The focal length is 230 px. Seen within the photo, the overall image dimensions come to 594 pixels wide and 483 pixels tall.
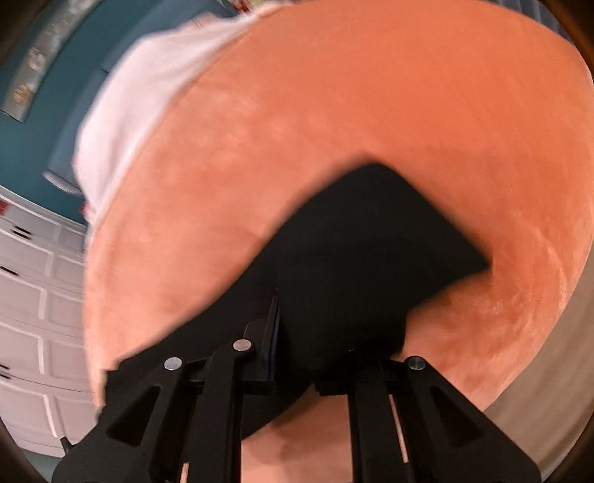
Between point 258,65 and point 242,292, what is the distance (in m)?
0.437

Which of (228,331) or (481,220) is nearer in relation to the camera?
(481,220)

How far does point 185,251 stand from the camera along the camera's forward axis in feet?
0.851

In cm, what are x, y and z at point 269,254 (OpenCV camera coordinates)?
(-2.1, 1.1, 18.0)

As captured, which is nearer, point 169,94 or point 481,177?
point 481,177

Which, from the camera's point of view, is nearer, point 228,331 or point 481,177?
point 481,177

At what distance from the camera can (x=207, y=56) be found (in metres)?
0.670

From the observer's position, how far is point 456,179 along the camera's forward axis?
0.402 ft

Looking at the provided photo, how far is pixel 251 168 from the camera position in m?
0.239

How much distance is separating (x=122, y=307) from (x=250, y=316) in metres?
0.378

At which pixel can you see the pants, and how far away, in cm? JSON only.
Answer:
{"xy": [371, 242], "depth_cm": 11.8}

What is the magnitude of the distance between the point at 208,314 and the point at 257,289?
68mm

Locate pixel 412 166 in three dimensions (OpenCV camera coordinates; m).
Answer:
(0.082, -0.053, 0.139)

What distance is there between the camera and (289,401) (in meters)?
0.124

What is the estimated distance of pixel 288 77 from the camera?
0.272 metres

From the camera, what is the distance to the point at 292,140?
218 millimetres

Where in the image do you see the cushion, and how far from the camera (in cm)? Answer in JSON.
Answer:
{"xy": [371, 93], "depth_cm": 17.8}

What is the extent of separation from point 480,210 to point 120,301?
0.575 meters

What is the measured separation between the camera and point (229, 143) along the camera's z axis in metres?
0.288
